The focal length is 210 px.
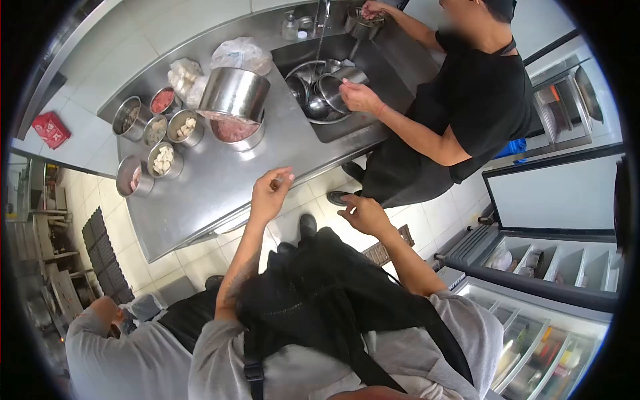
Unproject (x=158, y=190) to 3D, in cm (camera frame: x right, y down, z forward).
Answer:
(-63.8, -6.8, 62.5)

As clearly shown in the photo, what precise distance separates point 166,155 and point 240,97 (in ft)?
1.197

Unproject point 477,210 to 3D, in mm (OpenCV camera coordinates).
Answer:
(1769, 34, 1773)

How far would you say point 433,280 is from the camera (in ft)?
1.272

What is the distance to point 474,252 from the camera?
1.229 m

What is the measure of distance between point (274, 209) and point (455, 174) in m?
0.551

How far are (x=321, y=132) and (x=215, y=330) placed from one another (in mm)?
938

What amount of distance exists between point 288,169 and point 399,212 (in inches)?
52.16

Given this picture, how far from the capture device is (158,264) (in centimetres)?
135.5

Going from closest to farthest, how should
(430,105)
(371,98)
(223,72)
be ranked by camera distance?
(223,72)
(430,105)
(371,98)

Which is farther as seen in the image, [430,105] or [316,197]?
[316,197]

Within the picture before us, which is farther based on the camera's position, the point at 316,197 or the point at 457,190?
the point at 457,190

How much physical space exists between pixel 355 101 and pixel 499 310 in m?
1.537

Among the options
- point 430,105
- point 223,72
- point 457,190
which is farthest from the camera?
point 457,190

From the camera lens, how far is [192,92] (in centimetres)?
53.6

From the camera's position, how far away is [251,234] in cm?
40.2

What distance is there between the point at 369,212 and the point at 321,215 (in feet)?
3.398

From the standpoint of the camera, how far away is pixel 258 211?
0.402 metres

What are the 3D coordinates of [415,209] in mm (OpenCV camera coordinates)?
(805, 18, 1583)

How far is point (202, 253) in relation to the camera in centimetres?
137.3

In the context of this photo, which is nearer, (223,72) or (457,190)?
(223,72)

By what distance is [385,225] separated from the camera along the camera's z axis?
0.457 meters

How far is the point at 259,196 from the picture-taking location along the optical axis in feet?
1.328
